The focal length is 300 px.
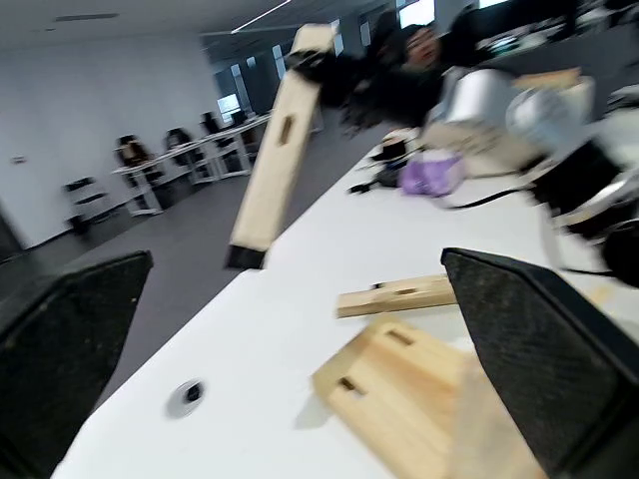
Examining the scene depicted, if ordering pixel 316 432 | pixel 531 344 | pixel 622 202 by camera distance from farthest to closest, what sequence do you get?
pixel 316 432 → pixel 622 202 → pixel 531 344

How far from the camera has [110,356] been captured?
78mm

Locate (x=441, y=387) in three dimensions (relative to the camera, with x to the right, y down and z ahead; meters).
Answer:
(0.134, 0.146, 0.323)

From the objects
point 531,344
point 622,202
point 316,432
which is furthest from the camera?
point 316,432

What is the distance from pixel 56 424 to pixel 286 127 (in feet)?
0.889

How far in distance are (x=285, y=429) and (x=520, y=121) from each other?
1.300 feet

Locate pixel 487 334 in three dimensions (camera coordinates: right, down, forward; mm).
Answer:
(44, 21, 77)

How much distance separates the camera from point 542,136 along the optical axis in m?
0.256

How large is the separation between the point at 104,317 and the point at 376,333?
38.0cm

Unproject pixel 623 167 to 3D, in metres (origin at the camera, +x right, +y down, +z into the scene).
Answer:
(0.255, -0.069, 0.248)

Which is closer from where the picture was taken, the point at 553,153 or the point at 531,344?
the point at 531,344

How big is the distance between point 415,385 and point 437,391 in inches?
0.90

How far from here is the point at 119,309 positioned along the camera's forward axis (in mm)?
80

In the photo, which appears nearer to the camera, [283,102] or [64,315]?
[64,315]

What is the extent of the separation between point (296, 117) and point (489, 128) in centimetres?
16.9

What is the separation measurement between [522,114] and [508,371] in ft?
0.875

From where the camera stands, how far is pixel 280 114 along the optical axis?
0.941 feet

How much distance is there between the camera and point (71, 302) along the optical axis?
6.4 centimetres

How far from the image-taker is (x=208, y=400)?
1.421 feet

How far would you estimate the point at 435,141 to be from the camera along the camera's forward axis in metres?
0.288

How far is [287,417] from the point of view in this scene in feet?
1.217

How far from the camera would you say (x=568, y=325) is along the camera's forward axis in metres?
0.054

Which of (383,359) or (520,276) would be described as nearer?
(520,276)
